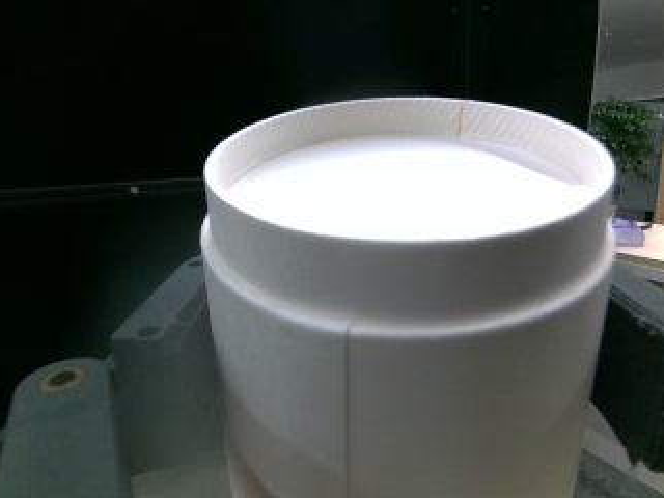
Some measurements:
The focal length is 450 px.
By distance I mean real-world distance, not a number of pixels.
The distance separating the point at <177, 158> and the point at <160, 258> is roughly 268 millimeters.
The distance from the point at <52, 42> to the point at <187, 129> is 332 millimeters.
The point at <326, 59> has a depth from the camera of 1308 millimeters.
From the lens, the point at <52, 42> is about 1032 millimeters away.
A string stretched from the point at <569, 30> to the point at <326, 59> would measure 665 millimeters.
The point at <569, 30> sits 1163 millimeters from the camera.
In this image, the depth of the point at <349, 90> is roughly 1359 millimeters.
